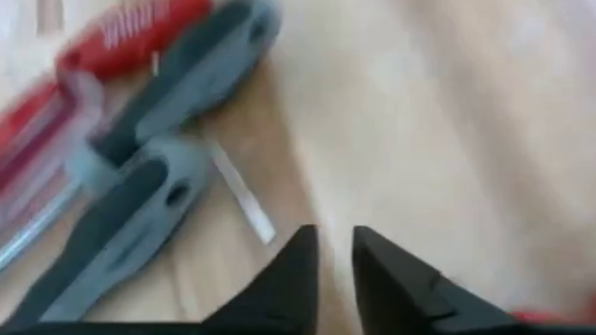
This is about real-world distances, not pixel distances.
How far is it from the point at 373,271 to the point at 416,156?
3.30 inches

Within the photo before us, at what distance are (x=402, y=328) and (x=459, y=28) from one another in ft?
0.504

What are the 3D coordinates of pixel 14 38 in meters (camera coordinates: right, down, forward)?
(-0.140, -0.064, 0.192)

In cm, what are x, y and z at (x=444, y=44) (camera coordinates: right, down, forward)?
(6.6, -5.5, 17.3)

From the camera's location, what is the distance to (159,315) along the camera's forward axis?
139mm

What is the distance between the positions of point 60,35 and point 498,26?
209mm

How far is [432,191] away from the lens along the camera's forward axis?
0.489 feet

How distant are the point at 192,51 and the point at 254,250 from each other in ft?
0.256

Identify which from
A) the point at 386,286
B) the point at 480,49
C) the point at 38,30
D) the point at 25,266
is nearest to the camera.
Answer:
the point at 386,286

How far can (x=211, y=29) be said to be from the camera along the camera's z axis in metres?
0.148

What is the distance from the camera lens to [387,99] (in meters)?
0.165

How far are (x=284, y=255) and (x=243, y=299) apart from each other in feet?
0.067

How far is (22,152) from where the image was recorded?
0.146 m

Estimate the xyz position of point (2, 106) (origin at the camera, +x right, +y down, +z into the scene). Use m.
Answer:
(-0.136, -0.028, 0.177)

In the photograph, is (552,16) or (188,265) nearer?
(188,265)

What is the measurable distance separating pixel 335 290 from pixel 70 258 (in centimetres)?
9.0

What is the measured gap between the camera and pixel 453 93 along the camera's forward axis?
0.538ft

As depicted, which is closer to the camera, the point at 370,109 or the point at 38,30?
the point at 370,109

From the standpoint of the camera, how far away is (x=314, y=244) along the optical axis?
3.57 inches

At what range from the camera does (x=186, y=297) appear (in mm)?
140

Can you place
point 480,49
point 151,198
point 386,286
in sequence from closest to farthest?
point 386,286
point 151,198
point 480,49

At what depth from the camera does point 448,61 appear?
0.170 meters

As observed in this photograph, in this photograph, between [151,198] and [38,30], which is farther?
[38,30]
